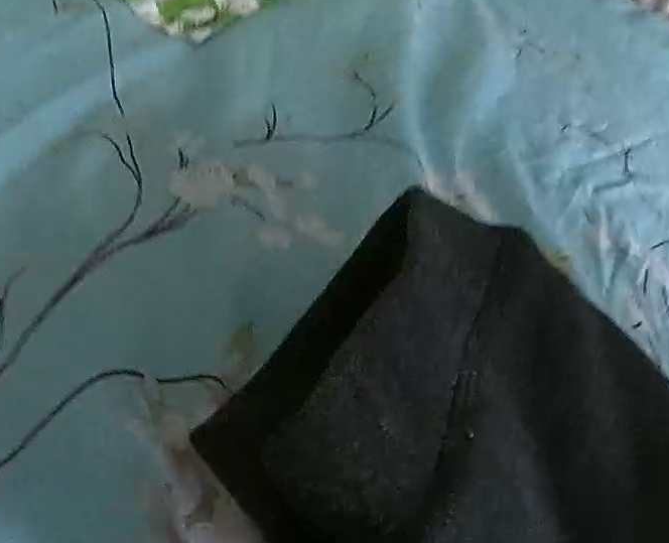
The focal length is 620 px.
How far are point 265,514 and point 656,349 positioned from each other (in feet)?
0.659

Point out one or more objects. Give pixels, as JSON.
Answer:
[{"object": "dark grey pants", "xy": [491, 419]}]

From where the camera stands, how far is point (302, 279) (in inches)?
7.88

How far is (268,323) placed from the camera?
18.3 centimetres

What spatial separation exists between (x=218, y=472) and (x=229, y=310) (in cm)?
5.4

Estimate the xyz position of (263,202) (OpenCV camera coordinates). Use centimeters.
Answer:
(-2.5, -2.5, 22.0)

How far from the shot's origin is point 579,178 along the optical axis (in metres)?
0.327

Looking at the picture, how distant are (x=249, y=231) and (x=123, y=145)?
0.061 metres

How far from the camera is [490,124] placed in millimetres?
327

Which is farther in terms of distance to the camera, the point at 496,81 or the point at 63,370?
the point at 496,81

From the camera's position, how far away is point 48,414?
0.140m

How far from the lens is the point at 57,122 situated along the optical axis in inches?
8.52

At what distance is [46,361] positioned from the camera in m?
0.150

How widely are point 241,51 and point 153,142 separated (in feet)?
0.312

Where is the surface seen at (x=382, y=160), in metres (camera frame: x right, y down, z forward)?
(0.019, -0.048, 0.262)

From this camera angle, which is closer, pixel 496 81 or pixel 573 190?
pixel 573 190

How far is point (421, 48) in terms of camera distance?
0.362m

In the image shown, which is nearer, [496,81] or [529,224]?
[529,224]
